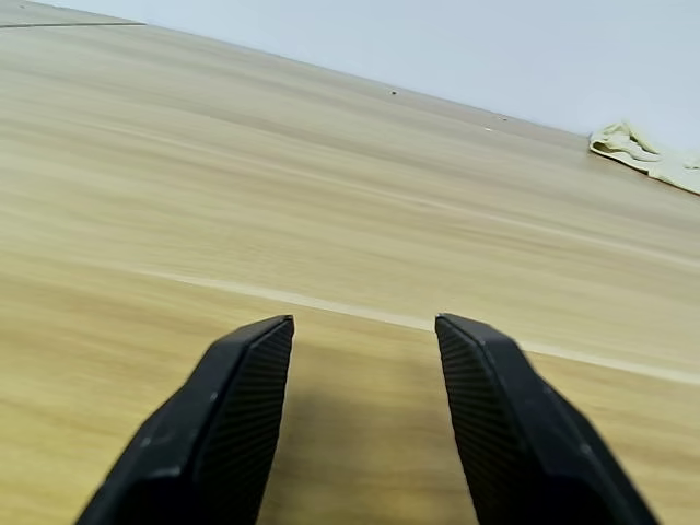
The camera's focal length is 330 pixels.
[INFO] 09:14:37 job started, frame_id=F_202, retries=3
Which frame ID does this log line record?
F_202
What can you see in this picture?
Two black gripper fingers, a wood-grain surface, a pale crumpled item and a plain pale wall.
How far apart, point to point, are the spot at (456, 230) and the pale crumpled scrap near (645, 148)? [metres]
0.519
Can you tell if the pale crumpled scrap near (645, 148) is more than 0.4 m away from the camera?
Yep
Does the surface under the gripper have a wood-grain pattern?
Yes, the surface shows a wood-grain pattern.
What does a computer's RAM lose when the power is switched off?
The data stored in it.
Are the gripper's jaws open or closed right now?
They are open.
